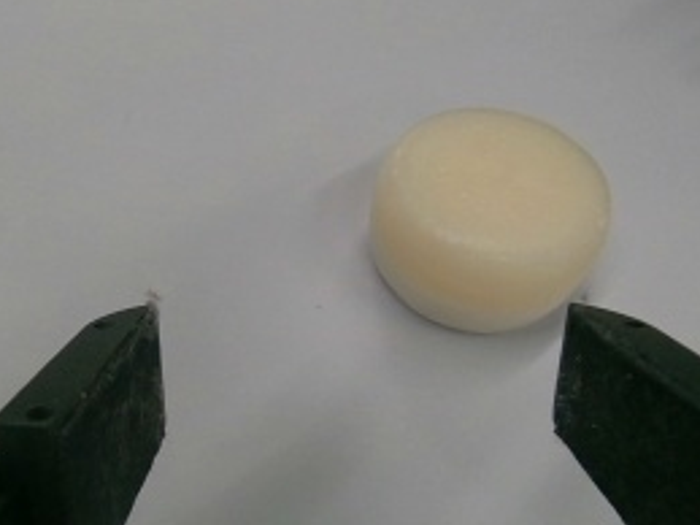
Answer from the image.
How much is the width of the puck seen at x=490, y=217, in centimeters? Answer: 6.4
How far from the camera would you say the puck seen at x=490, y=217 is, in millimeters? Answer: 154
